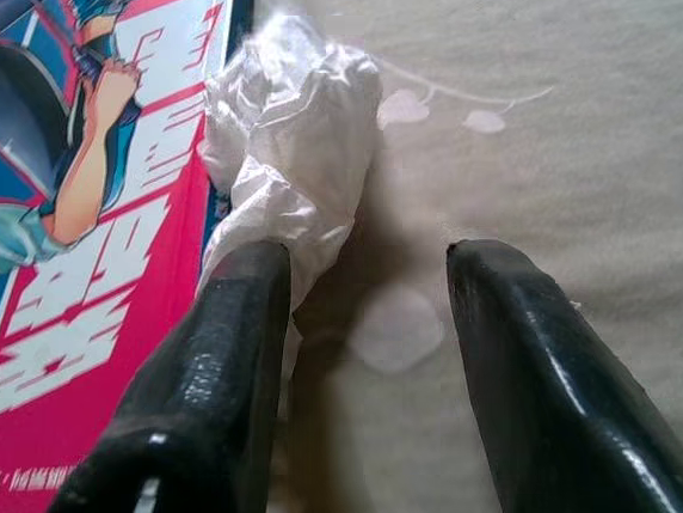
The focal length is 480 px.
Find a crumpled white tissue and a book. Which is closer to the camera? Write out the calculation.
Crumpled white tissue: at (294, 132), depth: about 10.9 cm
Book: at (91, 178), depth: about 13.3 cm
Compare the depths: 10.9 < 13.3
Closer: crumpled white tissue
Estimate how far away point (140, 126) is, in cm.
13.9
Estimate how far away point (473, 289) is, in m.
0.096
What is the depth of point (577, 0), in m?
0.149
